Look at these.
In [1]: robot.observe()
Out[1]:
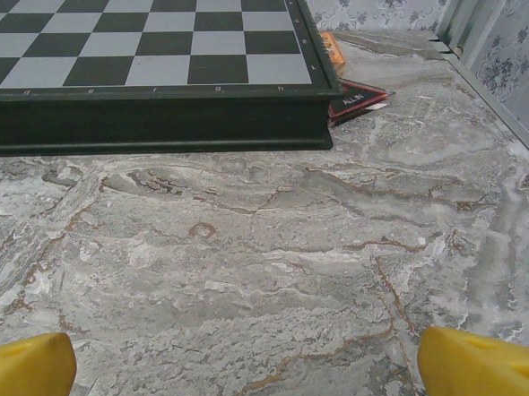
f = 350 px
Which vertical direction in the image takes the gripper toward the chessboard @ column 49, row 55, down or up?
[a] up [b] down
a
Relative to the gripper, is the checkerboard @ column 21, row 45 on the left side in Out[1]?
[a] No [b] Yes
b
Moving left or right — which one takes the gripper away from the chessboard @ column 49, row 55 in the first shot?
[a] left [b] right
b
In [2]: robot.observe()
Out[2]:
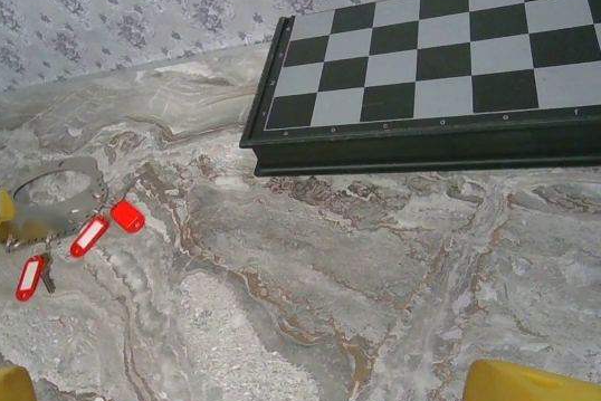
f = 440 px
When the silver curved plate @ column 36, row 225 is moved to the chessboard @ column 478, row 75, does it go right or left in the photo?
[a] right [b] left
a
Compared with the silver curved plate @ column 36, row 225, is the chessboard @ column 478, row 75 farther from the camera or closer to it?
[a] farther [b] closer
b
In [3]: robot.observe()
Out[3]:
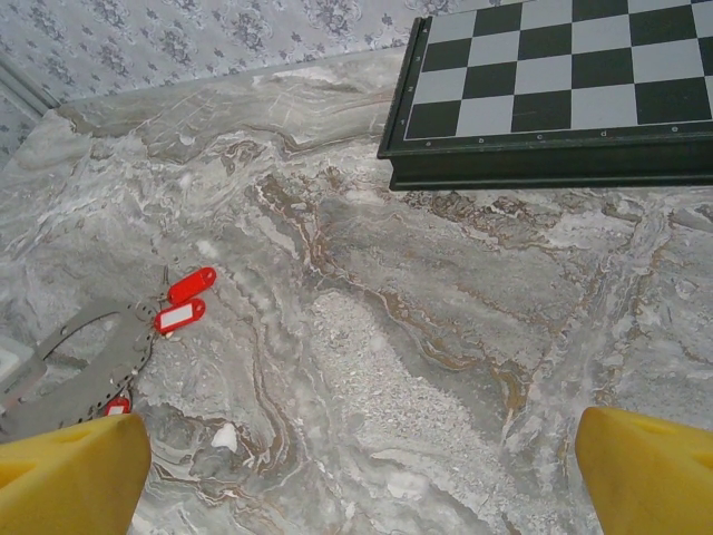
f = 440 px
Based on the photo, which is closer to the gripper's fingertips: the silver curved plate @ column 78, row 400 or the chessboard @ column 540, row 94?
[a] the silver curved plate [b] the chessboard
b
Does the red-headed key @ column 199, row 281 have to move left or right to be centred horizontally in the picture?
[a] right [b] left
a
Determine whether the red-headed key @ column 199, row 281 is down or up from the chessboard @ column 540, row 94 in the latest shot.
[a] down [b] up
a
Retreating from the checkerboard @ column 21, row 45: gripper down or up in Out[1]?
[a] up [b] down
b
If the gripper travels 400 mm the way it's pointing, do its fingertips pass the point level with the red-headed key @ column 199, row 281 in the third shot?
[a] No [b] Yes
b
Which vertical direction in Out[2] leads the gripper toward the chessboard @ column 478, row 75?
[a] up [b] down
a
